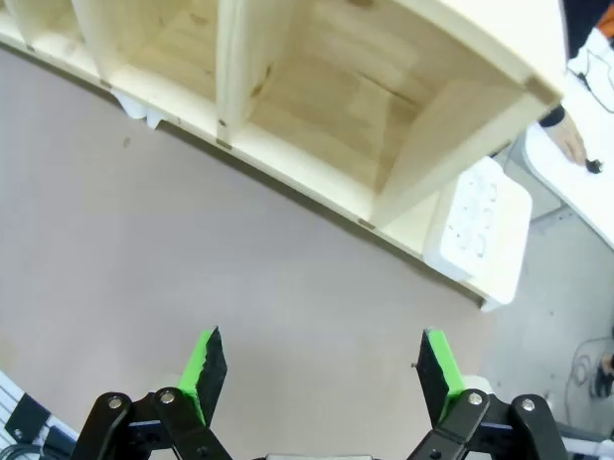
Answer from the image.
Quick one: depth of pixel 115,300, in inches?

Roughly 15.2 inches.

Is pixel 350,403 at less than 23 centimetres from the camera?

No.

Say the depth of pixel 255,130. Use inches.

16.0 inches, roughly.

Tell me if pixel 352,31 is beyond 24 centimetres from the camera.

Yes.

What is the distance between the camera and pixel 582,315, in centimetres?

Roughly 167.1 centimetres from the viewpoint.

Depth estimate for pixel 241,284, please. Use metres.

The camera is 0.426 metres from pixel 241,284.

